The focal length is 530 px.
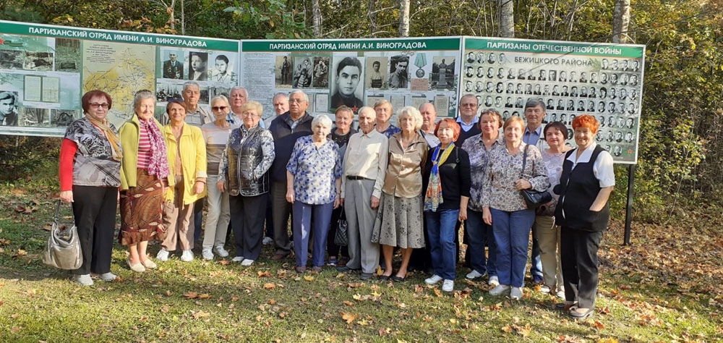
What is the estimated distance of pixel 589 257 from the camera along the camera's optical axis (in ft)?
15.6

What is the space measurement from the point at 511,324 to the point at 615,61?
4.39 meters

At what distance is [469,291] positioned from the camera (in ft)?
18.2

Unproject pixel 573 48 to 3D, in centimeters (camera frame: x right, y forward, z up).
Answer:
(290, 725, 169)

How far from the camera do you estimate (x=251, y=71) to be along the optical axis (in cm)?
818

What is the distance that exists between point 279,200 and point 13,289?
2.76 metres

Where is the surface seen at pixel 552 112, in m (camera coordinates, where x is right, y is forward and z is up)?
(2.62, 7.28, 0.81)

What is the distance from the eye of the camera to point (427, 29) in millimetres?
15406

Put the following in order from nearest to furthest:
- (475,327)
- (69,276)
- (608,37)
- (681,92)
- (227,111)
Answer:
(475,327), (69,276), (227,111), (608,37), (681,92)

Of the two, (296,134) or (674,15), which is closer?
(296,134)

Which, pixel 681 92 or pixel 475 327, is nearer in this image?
pixel 475 327

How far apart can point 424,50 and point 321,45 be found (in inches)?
61.6

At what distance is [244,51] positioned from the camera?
8211mm

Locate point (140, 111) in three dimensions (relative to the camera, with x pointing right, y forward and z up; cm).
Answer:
(-230, 552, 62)

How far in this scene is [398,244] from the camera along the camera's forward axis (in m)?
5.66

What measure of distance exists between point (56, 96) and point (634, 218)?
1088 centimetres

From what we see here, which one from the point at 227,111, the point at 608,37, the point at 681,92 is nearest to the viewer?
the point at 227,111

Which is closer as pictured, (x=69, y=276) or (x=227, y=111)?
(x=69, y=276)

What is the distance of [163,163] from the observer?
569 cm

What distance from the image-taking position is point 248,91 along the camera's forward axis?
8.23 m

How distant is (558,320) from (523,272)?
63cm

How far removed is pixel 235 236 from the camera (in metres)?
6.43

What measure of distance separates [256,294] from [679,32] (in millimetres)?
10996
